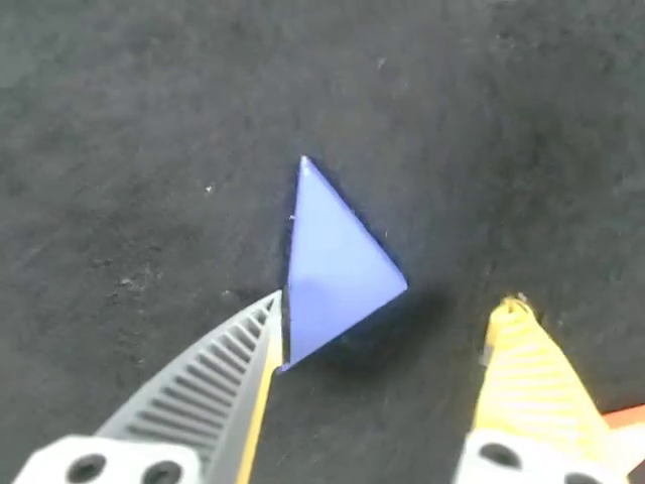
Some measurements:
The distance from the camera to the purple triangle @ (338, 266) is 5.1 in.
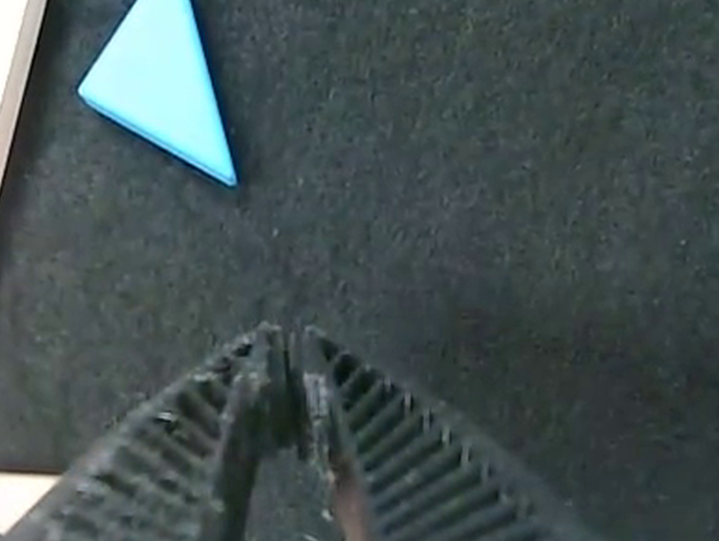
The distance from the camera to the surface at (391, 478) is 3.9 in.
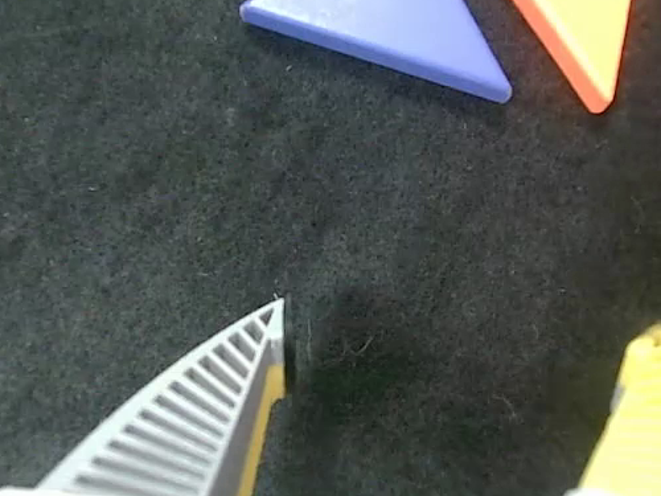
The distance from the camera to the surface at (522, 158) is 5.5 in.
